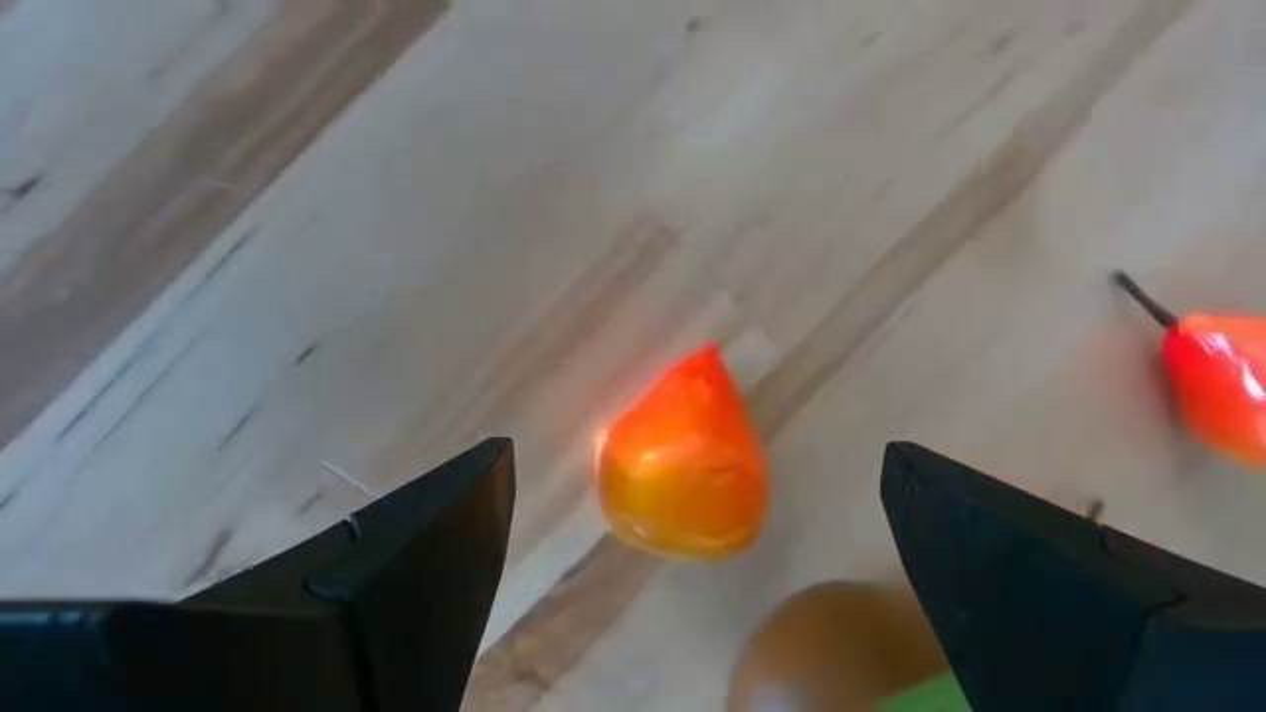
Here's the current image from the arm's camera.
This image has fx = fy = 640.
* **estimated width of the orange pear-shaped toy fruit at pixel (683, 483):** 2.9 centimeters.
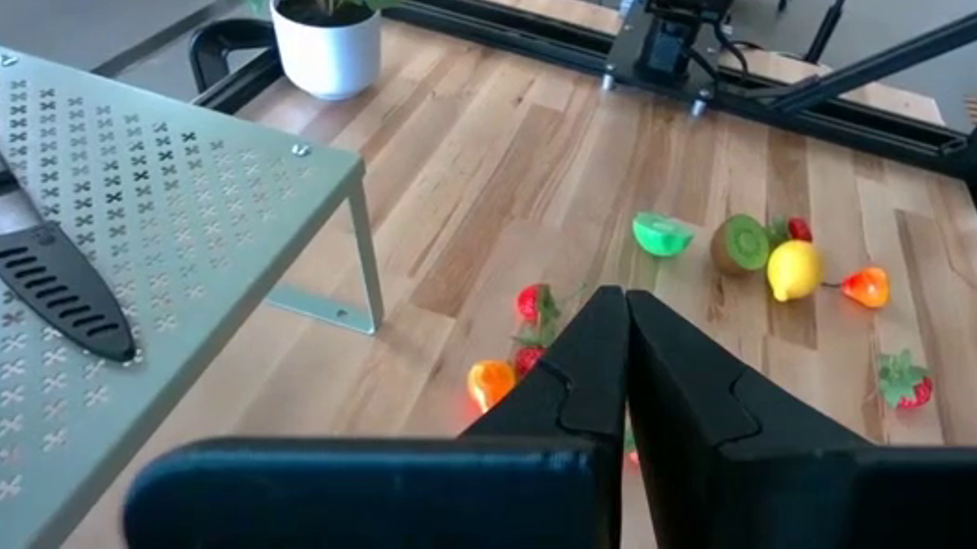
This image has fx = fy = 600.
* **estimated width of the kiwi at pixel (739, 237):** 4.6 centimeters.
